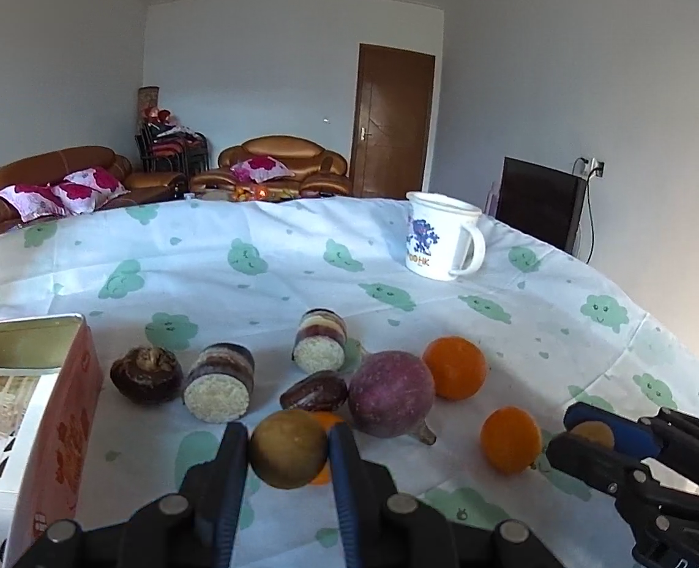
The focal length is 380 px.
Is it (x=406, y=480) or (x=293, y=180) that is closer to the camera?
(x=406, y=480)

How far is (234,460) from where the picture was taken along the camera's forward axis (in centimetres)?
8.9

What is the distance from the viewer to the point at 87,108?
2.744 metres

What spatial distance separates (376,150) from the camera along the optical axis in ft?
13.968

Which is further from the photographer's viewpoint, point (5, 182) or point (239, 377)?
point (5, 182)

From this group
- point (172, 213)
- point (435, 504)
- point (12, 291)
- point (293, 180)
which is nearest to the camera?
point (435, 504)

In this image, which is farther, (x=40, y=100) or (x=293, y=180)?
(x=293, y=180)

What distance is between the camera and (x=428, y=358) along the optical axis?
0.251 m

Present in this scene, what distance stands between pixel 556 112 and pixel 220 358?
2.234 m

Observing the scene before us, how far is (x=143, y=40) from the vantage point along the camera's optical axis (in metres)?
3.465

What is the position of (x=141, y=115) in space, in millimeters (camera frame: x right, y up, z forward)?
(-2316, 2104, 3613)

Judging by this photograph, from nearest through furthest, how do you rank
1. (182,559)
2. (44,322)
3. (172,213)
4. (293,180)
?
(182,559) < (44,322) < (172,213) < (293,180)

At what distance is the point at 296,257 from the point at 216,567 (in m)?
0.418

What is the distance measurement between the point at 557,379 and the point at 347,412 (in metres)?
0.206

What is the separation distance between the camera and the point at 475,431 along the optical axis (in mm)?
221

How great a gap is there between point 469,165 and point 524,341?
3225 millimetres

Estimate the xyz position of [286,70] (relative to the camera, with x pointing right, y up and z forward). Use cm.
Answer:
(-61.9, 251.0, 381.5)

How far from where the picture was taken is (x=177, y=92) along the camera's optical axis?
3782 millimetres

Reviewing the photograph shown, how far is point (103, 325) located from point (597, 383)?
1.502 feet

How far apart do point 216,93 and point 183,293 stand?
4396 millimetres

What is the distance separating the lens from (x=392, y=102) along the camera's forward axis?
4049mm

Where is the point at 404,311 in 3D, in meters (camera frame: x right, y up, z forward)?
(0.054, -0.026, 0.364)

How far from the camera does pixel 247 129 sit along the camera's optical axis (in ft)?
13.238
